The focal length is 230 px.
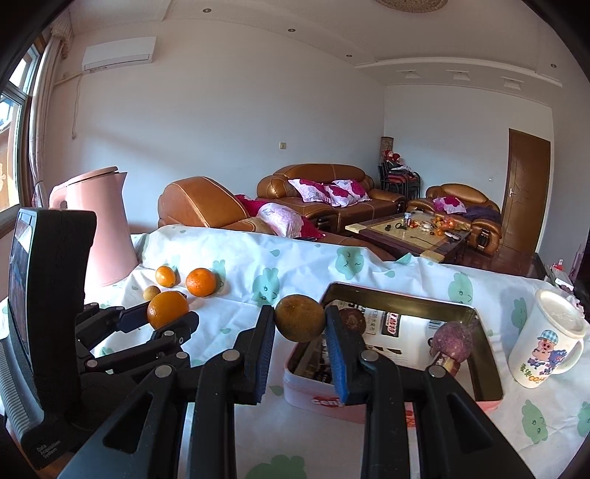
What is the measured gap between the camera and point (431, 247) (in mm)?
1402

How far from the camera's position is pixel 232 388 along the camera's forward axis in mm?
66

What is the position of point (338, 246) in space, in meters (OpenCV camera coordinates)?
(0.060, -0.011, 0.333)

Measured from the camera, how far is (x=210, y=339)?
0.241 m

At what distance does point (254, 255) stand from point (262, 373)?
27.7 cm

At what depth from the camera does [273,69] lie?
222.3 cm

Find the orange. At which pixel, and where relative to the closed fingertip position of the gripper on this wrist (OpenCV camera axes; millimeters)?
[167, 310], offset (-106, 9, 28)

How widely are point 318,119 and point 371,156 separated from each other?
151.5cm

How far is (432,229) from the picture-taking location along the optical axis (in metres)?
1.718

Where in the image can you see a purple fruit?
(452,340)

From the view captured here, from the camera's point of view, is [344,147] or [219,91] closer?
[219,91]

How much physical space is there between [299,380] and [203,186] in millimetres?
1359

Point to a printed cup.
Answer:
(546,350)

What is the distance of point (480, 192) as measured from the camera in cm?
275.9

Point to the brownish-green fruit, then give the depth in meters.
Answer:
[300, 317], 0.110 meters

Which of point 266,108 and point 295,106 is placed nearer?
point 266,108

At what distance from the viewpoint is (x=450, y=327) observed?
7.62 inches

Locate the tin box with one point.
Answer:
(486, 371)

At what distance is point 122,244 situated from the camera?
346 mm

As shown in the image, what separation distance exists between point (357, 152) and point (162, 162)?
3159 millimetres

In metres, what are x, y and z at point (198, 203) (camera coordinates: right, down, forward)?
(-0.558, -0.281, 1.167)

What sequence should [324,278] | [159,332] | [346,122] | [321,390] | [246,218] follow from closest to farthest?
[159,332]
[321,390]
[324,278]
[246,218]
[346,122]
